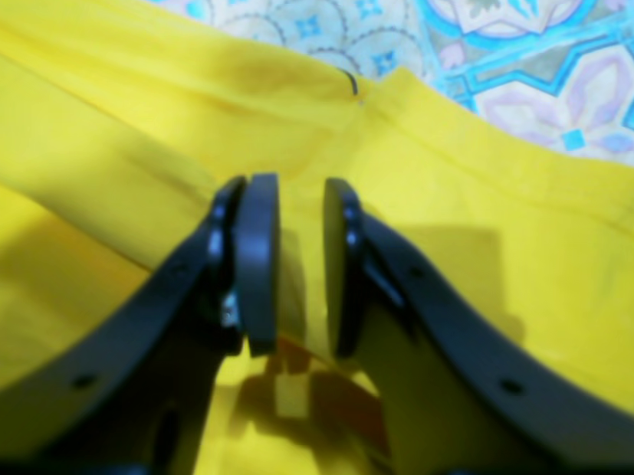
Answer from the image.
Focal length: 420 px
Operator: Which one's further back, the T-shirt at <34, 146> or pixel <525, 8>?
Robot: Looks like pixel <525, 8>.
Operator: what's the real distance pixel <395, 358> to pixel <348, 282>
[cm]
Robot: The distance is about 1.8 cm.
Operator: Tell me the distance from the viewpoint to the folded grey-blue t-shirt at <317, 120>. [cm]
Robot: This photo doesn't show any folded grey-blue t-shirt.
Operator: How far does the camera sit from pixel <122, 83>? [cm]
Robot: Close to 18.3 cm.
